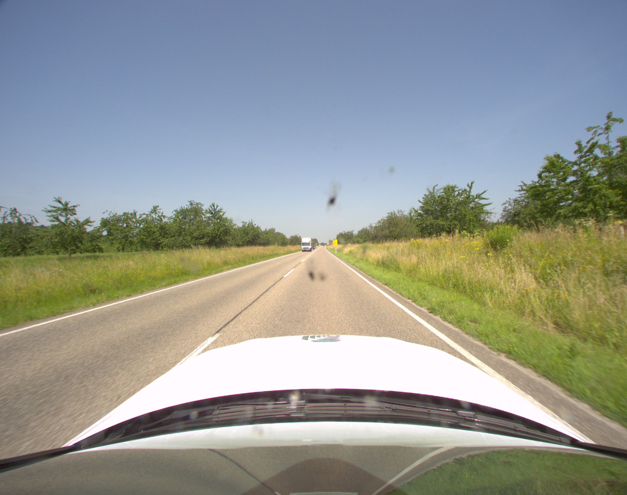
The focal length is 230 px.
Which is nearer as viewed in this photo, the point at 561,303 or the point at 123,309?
the point at 561,303

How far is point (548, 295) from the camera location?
4.99m

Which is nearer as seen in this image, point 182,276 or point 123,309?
point 123,309

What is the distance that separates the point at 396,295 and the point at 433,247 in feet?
19.9

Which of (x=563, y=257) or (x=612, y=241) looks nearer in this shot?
(x=612, y=241)

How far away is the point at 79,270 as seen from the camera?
31.6ft

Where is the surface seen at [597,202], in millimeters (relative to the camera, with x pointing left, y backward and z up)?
(-12884, -10795, 1991)

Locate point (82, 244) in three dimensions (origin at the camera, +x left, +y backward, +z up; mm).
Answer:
(17300, -17272, 127)

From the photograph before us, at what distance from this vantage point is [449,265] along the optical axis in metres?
8.99

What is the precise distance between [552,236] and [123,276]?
1603 centimetres

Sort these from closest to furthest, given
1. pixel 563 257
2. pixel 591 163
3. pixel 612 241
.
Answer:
pixel 612 241 < pixel 563 257 < pixel 591 163

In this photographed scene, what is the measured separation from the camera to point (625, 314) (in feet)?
12.7

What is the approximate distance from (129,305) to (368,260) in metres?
18.3

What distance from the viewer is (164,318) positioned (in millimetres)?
5190

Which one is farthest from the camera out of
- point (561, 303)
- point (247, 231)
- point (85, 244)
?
point (247, 231)

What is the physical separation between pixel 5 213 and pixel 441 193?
1879 inches

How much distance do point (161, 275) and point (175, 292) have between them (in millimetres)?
5160

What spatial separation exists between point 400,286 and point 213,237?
36.1 meters

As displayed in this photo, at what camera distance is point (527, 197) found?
13.6m

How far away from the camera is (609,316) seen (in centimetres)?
384

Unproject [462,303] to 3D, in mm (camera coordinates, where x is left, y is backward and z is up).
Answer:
(-3699, -5992, -1442)

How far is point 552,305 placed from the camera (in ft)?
16.7

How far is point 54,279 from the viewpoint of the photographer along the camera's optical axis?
24.7ft
